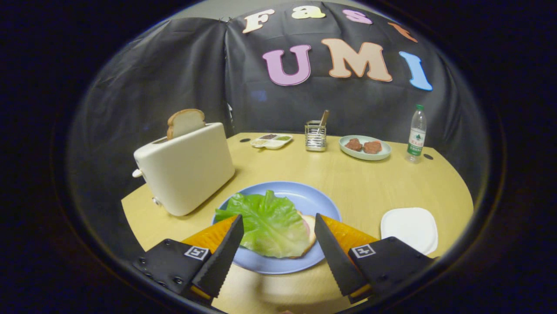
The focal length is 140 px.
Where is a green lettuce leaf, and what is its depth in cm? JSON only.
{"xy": [267, 222], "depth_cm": 19.0}
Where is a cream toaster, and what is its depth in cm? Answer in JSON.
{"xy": [187, 170], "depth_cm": 24.2}
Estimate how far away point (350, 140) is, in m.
0.55
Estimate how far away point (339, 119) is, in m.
0.74
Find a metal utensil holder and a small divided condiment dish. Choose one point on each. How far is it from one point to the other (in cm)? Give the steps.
Metal utensil holder: pixel (316, 135), depth ≈ 51.0 cm
Small divided condiment dish: pixel (272, 140), depth ≈ 66.0 cm
Difference across the image ≈ 17.3 cm
Depth difference = 66.0 − 51.0 = 15.0 cm
Straight-line distance = √(difference across the image² + depth difference²) = √(17.3² + 15.0²) = 22.9 cm
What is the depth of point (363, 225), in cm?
20.0
